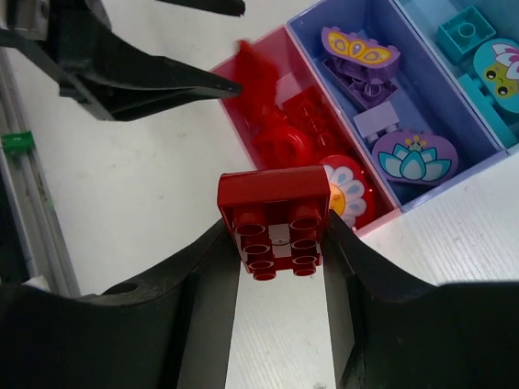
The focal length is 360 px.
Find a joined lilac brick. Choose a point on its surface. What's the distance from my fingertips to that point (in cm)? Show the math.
Where the fingertips would meet: pixel (283, 218), depth: about 14.9 cm
Joined lilac brick: pixel (380, 118), depth: about 28.4 cm
Forward = object depth - fingertip depth = 28.4 - 14.9 = 13.5 cm
Right of the fingertips: about 7.2 cm
Down from the fingertips: about -6.0 cm
Total distance = sqrt(forward^2 + right^2 + down^2) = sqrt(13.5^2 + 7.2^2 + (-6.0)^2) = 16.4 cm
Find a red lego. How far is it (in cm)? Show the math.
Pixel: (274, 210)
Edges: (229, 228), (327, 219)
Apparent span = sqrt((327 - 229)^2 + (228 - 219)^2) = 98 px
Actual span: about 3.1 cm
Distance from the camera = focal length * actual span / apparent span = 360 * 3.1 / 98 = 11.4 cm
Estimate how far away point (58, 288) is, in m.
0.361
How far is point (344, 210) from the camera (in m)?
0.273
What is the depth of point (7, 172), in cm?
39.6
